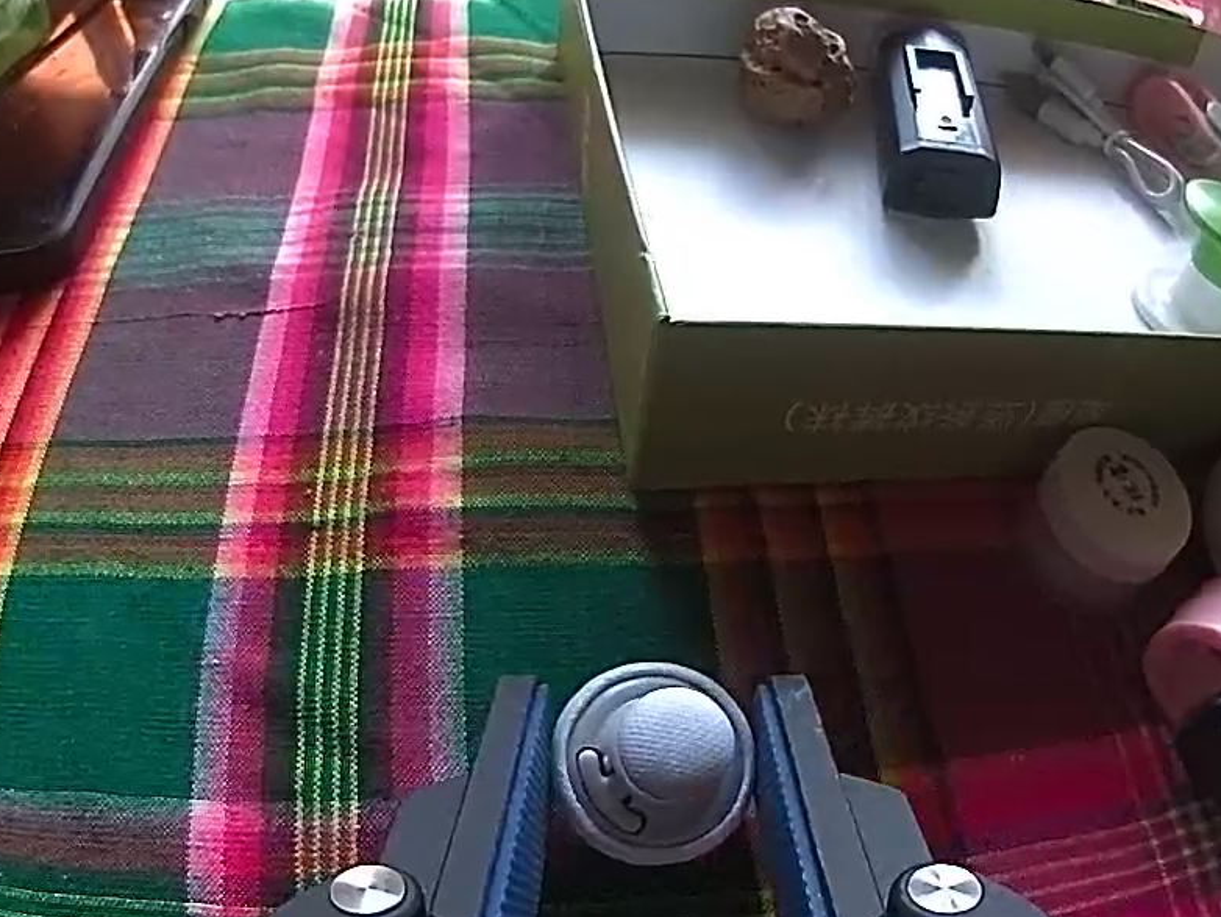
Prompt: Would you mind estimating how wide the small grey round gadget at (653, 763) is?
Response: 2.3 centimeters, roughly.

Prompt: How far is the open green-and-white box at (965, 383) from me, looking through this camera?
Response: Its depth is about 14.0 centimeters.

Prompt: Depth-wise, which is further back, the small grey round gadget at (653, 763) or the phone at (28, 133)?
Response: I'd go with the phone.

